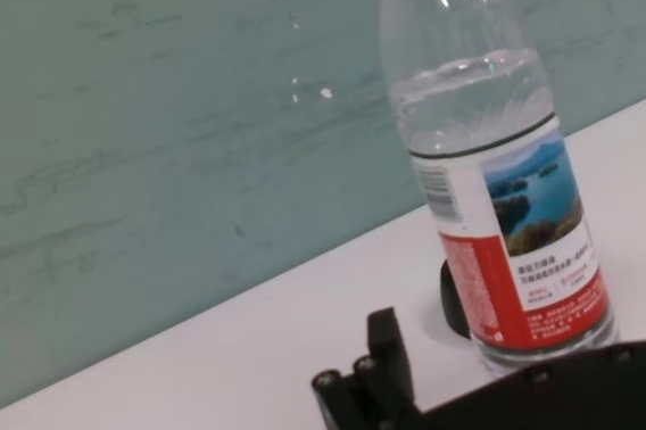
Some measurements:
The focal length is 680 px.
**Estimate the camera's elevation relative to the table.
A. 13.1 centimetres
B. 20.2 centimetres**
B. 20.2 centimetres

